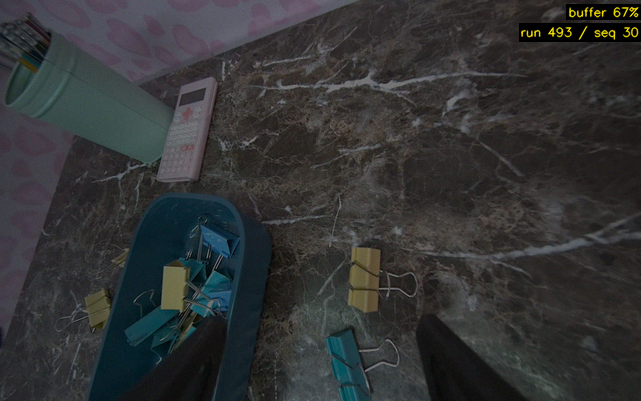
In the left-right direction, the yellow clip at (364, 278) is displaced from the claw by 40 millimetres right.
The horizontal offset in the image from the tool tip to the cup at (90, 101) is 299 millimetres left.
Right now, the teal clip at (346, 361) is 121 millimetres from the gripper tips.
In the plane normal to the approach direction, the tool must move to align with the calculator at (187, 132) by 206 millimetres left and 20 millimetres up.
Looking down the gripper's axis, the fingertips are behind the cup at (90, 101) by 251 millimetres.
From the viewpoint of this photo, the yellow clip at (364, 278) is 198 millimetres away.
